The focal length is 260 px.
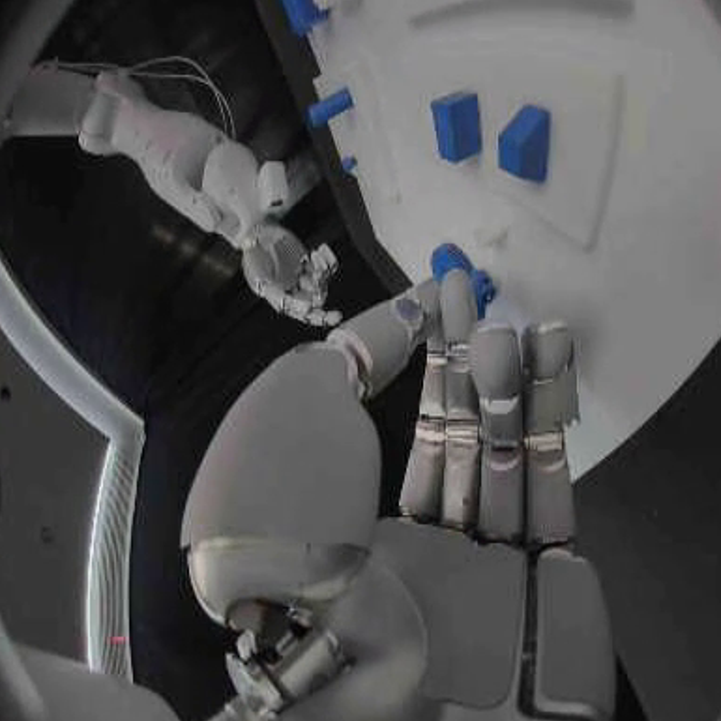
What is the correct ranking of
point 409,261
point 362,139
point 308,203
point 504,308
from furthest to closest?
1. point 308,203
2. point 409,261
3. point 362,139
4. point 504,308

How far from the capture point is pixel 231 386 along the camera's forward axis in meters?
1.162

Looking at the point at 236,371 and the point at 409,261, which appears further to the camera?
the point at 236,371

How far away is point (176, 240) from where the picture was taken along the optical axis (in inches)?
40.14

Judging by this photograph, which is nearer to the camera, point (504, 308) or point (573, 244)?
point (573, 244)

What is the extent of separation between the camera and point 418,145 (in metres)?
0.152

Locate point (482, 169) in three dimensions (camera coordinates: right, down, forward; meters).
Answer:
(0.060, -0.080, 0.108)

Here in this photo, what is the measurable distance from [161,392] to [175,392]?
0.234 meters

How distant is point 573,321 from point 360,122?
0.728 ft

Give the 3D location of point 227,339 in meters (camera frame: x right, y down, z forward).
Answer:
(-0.748, -0.097, 1.337)

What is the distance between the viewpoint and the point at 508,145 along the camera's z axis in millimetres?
62

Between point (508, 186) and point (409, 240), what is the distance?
19.0 centimetres

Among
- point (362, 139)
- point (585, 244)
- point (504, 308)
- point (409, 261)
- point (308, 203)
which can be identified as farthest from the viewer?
point (308, 203)

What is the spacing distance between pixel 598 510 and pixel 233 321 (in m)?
1.602

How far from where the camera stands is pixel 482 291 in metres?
0.150

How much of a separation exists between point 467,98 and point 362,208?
389 mm

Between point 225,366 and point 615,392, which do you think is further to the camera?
point 225,366

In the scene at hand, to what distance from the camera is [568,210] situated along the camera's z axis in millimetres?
71

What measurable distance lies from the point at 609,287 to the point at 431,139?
0.408 feet

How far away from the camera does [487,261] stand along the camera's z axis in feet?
0.492

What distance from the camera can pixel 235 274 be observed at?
1.288 metres

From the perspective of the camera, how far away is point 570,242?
80 millimetres

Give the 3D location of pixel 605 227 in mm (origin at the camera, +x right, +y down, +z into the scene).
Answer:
(88, -41, 60)
